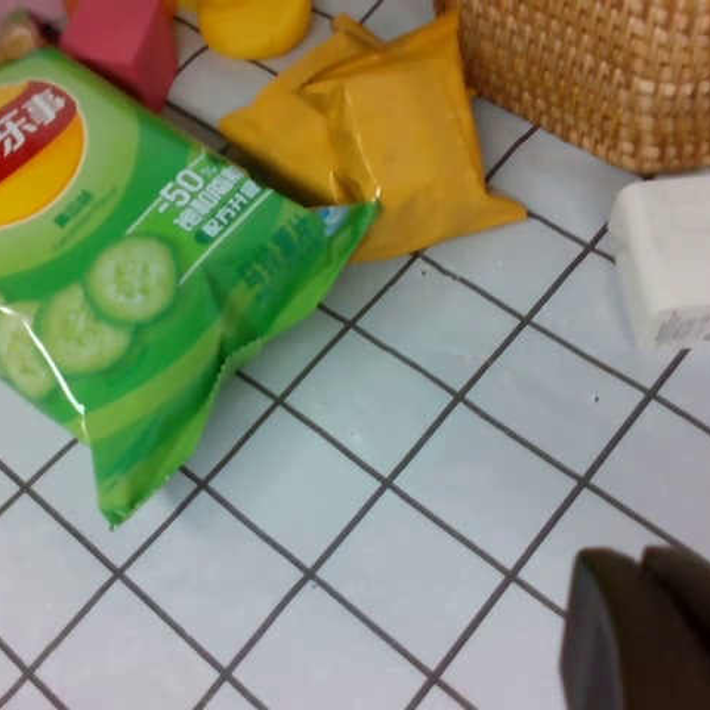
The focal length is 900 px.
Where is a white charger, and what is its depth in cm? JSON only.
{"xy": [687, 252], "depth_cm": 29.6}
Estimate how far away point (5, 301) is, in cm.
29.1
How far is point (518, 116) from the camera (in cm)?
36.8
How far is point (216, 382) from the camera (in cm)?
29.4
